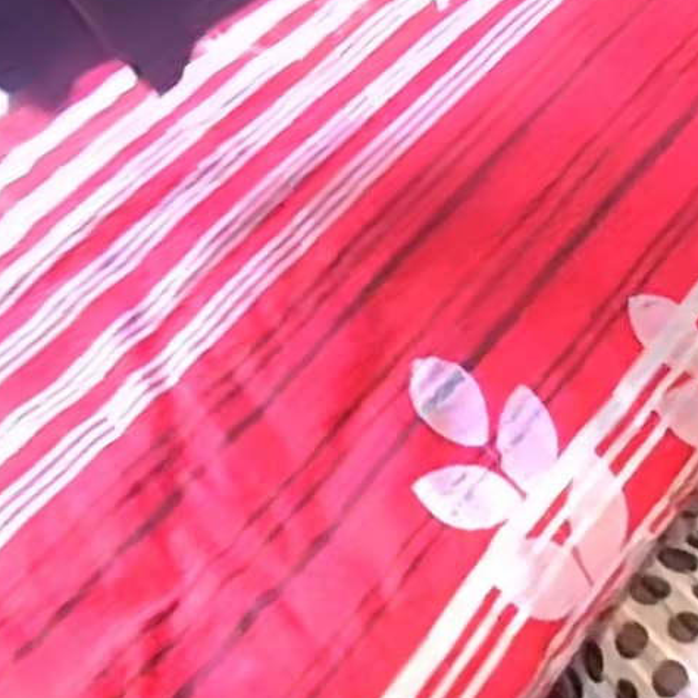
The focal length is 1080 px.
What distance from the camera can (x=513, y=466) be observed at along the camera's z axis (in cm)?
57.7

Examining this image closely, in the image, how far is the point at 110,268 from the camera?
2.280 feet

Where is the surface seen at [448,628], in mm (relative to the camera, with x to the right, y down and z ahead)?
(50, 136, 541)

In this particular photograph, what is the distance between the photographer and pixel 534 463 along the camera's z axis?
0.58 meters

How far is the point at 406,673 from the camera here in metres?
0.53

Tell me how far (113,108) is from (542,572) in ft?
1.39

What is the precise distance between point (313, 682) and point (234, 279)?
24.1 cm

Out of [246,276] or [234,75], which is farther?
[234,75]

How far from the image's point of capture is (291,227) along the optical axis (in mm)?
677

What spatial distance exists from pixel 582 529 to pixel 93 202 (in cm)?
37.8

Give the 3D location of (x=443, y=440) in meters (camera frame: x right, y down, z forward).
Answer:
(0.052, 0.049, 0.595)

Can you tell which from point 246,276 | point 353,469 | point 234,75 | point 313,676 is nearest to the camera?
point 313,676

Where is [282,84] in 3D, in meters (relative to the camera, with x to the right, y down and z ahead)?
(-0.045, -0.184, 0.754)

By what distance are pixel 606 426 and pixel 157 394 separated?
24.9 cm

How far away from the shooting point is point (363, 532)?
0.58 metres

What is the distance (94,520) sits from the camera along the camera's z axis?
23.55 inches

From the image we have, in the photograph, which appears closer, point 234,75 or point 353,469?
point 353,469

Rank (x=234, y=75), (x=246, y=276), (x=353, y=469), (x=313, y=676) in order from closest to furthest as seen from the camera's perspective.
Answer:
(x=313, y=676), (x=353, y=469), (x=246, y=276), (x=234, y=75)

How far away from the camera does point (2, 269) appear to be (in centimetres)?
70.6

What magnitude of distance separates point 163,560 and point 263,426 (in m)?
0.09

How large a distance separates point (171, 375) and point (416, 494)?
0.16 metres

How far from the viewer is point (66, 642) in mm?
566

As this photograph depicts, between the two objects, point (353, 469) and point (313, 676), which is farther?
point (353, 469)
